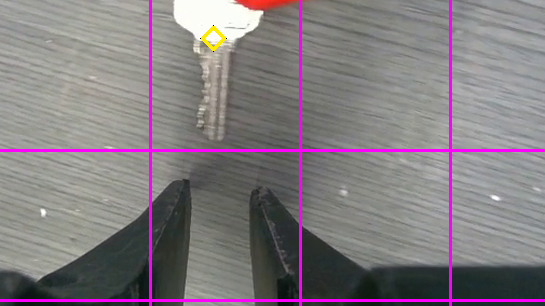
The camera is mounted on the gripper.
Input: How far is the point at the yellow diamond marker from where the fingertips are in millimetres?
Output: 50
